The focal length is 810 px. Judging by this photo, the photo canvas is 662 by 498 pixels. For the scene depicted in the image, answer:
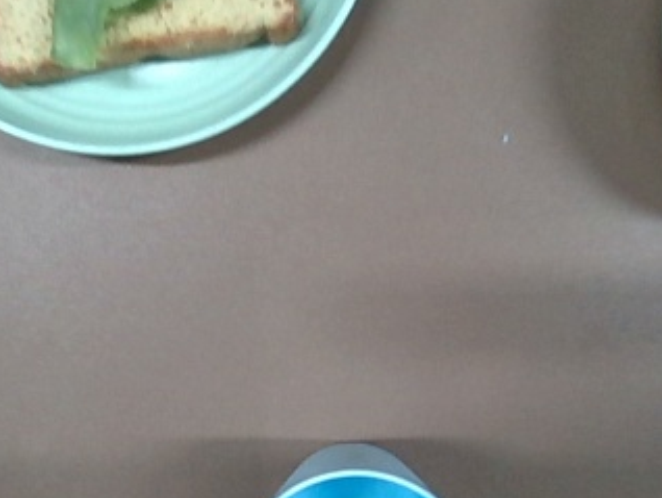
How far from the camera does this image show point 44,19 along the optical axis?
30.3 cm

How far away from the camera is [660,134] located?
333mm

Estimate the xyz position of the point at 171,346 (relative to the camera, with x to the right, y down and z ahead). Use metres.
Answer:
(-0.066, 0.040, 0.328)

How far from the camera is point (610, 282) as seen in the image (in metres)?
0.33

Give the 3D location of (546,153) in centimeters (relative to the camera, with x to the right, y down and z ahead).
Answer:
(8.5, -3.7, 33.2)

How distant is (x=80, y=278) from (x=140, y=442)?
7.2 centimetres

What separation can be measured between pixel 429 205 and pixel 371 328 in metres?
0.05

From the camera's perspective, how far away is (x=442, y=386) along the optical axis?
1.084ft

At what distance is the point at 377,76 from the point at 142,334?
5.51 inches

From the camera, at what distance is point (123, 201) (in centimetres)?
32.7

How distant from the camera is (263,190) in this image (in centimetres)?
32.9

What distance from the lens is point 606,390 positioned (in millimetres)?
332

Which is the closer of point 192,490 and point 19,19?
point 19,19

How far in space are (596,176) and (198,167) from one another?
0.16 m

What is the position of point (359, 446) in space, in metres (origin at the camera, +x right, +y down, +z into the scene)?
(0.011, 0.080, 0.320)

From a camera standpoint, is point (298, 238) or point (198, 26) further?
point (298, 238)

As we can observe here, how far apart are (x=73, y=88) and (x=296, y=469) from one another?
6.79 inches

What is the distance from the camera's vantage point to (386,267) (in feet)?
1.08

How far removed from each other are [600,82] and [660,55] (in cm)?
2.6

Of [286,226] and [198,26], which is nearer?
[198,26]

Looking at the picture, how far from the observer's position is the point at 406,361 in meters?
0.33
